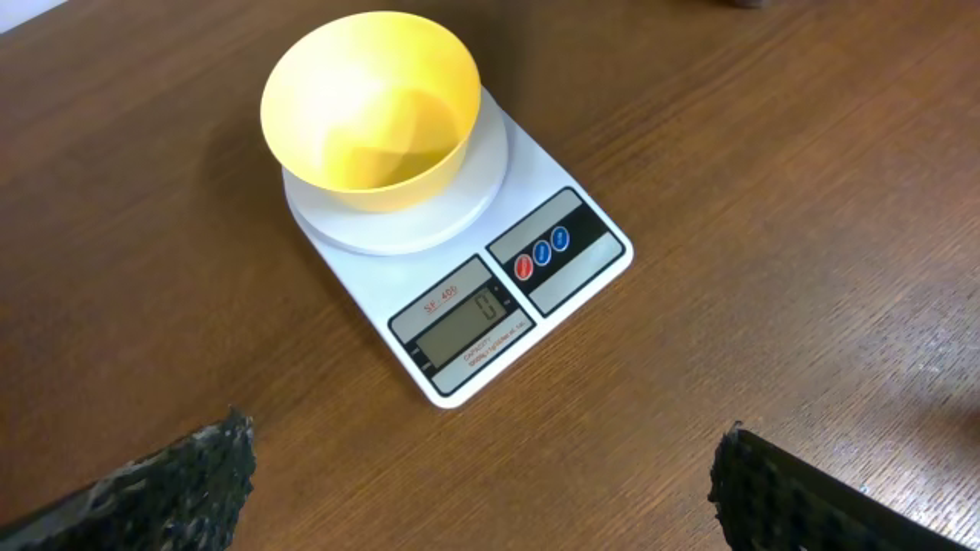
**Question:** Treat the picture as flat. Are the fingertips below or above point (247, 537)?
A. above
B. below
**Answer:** A.

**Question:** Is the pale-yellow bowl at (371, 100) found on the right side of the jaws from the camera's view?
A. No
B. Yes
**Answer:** A.

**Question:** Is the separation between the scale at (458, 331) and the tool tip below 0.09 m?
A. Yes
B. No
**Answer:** B.

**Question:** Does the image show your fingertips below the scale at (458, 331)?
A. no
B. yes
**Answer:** B.

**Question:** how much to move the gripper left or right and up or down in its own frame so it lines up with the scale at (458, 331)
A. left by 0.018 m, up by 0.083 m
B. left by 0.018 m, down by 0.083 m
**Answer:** B.

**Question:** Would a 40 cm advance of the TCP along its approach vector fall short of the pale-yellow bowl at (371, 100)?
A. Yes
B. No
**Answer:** B.

